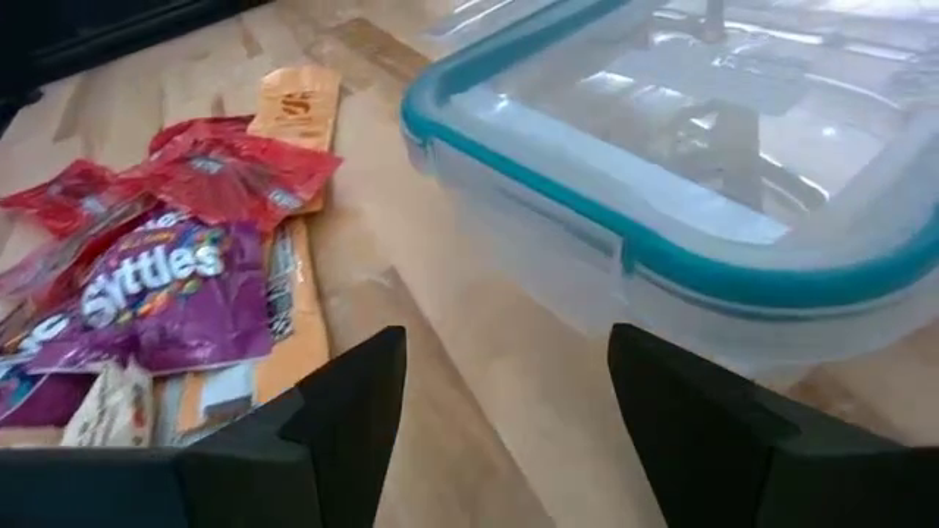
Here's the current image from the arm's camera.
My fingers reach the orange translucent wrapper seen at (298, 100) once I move 112 millimeters to the left, 48 millimeters up and 208 millimeters forward.
